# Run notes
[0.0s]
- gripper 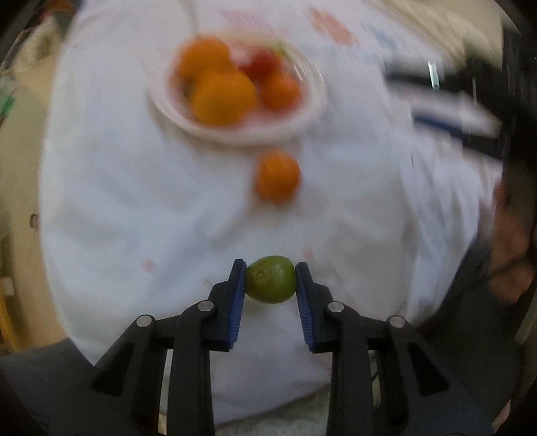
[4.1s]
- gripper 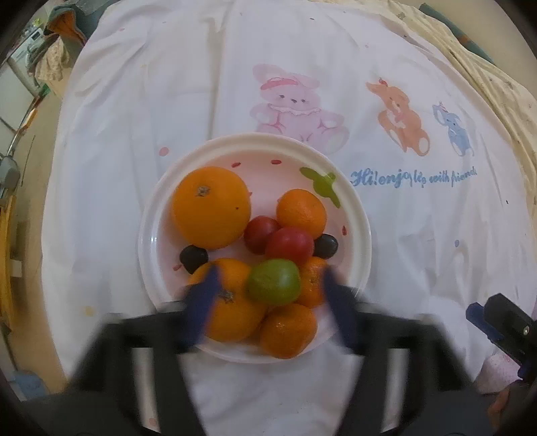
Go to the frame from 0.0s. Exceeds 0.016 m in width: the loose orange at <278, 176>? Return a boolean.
True
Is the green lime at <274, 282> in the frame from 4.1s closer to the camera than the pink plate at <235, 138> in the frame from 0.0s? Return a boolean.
True
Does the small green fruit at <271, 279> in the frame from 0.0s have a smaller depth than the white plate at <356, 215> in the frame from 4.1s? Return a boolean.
True
